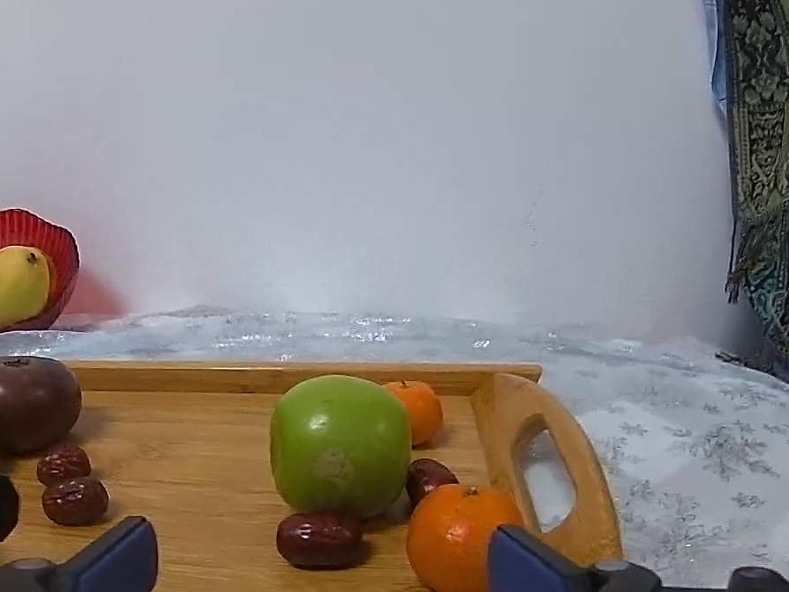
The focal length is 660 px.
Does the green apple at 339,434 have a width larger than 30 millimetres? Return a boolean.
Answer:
True
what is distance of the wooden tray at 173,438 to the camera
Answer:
The wooden tray at 173,438 sits about 338 millimetres away.
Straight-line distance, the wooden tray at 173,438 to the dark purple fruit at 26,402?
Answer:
They're about 80 millimetres apart.
